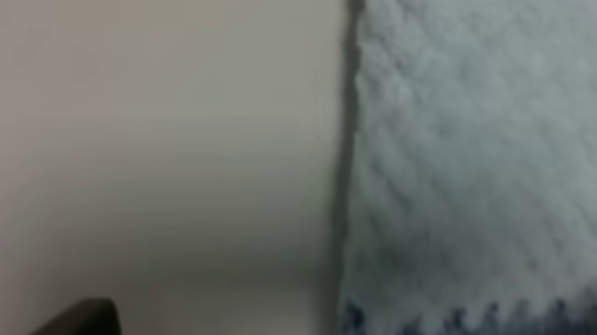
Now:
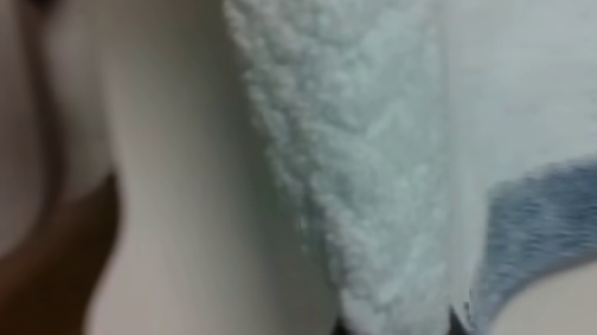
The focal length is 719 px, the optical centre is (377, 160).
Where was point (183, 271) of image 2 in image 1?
out of view
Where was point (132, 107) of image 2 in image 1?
out of view
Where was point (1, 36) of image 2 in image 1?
out of view
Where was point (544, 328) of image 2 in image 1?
out of view
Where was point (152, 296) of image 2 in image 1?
out of view
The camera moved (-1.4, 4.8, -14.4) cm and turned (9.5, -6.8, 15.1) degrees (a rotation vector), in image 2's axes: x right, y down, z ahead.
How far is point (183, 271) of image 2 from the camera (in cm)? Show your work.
In image 1: out of view, so can't triangulate
Estimated depth ≈ 28.7 cm
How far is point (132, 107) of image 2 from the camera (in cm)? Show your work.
In image 1: out of view, so can't triangulate
Estimated depth ≈ 27.1 cm
